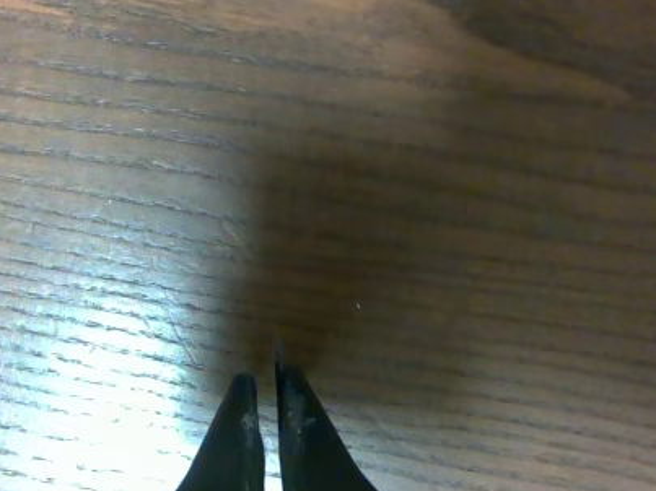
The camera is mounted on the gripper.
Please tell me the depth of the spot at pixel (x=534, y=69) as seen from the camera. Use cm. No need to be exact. I'd estimate 10 centimetres.
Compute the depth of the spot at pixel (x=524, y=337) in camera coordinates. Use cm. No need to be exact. Somewhere near 11 centimetres.
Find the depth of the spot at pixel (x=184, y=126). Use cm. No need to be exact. About 10 centimetres from the camera.
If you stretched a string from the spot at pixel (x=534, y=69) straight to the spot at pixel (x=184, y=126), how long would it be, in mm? About 64 millimetres apart.
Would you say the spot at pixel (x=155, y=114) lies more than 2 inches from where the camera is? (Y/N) Y
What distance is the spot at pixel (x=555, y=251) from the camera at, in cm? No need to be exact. It's roughly 10 centimetres from the lens.
